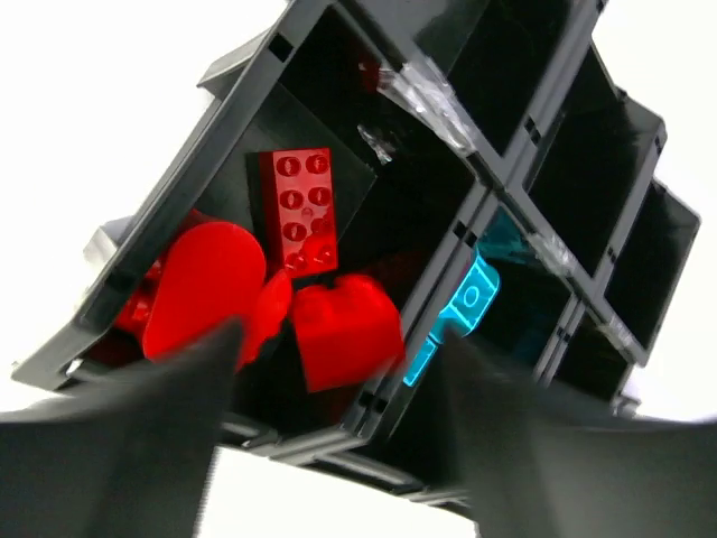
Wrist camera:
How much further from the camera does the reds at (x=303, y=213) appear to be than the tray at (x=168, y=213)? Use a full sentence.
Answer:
Seen from the camera, the reds at (x=303, y=213) lie further off than the tray at (x=168, y=213) by about 8.7 cm.
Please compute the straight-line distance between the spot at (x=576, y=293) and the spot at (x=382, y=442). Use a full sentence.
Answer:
In the real scene, the spot at (x=576, y=293) and the spot at (x=382, y=442) are separated by 15.7 cm, point to point.
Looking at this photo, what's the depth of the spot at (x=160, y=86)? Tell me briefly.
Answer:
The spot at (x=160, y=86) sits 19.4 cm from the camera.
